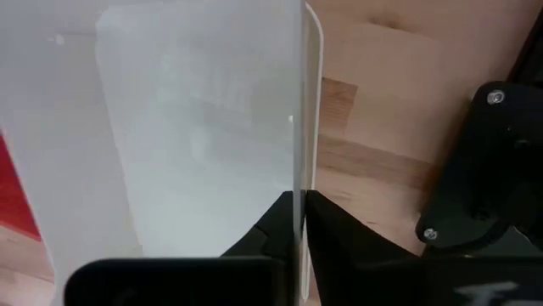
**Question:** which one is more distant the spot at 398,221 or the spot at 522,112
**Answer:** the spot at 398,221

**Question:** What is the distance between the spot at 398,221 and the spot at 518,82, measured point to point?
**Answer:** 131 millimeters

**Question:** Compute the norm of the vector from the spot at 440,17 to the spot at 366,67.
**Answer:** 57 millimeters

**Question:** In the actual world, the spot at 522,112 is how far from the spot at 414,215?
**Answer:** 105 millimeters

**Question:** distance from camera to the spot at 366,67?
**Answer:** 205 millimeters

**Question:** Please tell me the depth of the spot at 518,82 as seen from the camera.
**Answer:** 178 millimeters

**Question:** Next: the spot at 497,110 or the spot at 414,215, which is closer to the camera?
**Answer:** the spot at 497,110

**Question:** Is the separation between the spot at 440,17 and the camera under 320 millimeters? Return a boolean.
**Answer:** true

